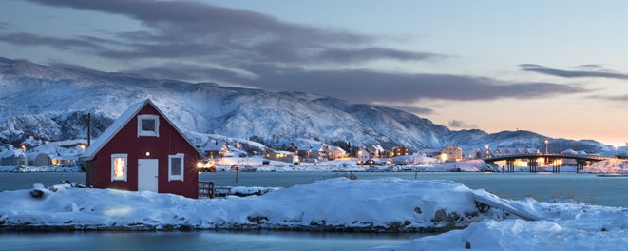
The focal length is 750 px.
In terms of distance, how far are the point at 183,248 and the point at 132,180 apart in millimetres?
17901

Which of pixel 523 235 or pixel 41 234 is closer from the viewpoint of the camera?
pixel 523 235

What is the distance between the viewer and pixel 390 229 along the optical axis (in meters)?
35.3

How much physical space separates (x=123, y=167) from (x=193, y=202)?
326 inches

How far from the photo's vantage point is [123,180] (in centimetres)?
4566

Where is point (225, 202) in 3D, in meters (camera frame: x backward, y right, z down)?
(-39.42, -4.65, 4.07)

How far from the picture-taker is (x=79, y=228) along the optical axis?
3558 centimetres

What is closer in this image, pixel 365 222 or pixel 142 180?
pixel 365 222

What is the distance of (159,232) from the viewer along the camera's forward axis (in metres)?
35.1

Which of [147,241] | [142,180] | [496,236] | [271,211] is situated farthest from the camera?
[142,180]

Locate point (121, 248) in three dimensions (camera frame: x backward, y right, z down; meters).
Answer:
(-28.87, -7.44, 4.75)

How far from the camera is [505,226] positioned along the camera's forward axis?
19728mm

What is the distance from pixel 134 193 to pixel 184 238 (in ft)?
29.5

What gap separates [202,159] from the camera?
48.8 meters

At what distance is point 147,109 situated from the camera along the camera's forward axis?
46.8 meters

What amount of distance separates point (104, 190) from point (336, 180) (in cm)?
1337

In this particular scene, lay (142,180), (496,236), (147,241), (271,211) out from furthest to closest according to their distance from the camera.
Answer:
(142,180), (271,211), (147,241), (496,236)

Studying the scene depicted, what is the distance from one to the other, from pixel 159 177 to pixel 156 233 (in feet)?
39.8

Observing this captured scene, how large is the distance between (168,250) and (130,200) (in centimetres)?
1131

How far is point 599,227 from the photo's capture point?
24.9 m

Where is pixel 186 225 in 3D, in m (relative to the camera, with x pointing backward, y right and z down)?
(-36.12, -6.14, 4.83)

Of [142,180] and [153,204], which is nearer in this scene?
[153,204]

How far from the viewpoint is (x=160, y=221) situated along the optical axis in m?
36.4
